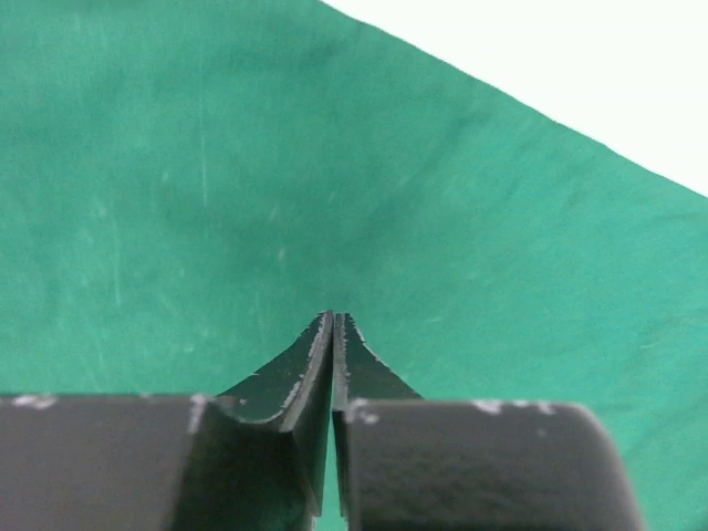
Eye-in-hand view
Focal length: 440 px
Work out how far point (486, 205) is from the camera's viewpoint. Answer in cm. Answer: 18 cm
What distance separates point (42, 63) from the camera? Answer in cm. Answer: 14 cm
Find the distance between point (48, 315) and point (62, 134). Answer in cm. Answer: 7 cm
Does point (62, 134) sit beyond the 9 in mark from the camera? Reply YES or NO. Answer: NO
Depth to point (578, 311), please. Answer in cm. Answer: 20 cm
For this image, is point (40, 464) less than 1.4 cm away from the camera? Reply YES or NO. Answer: NO
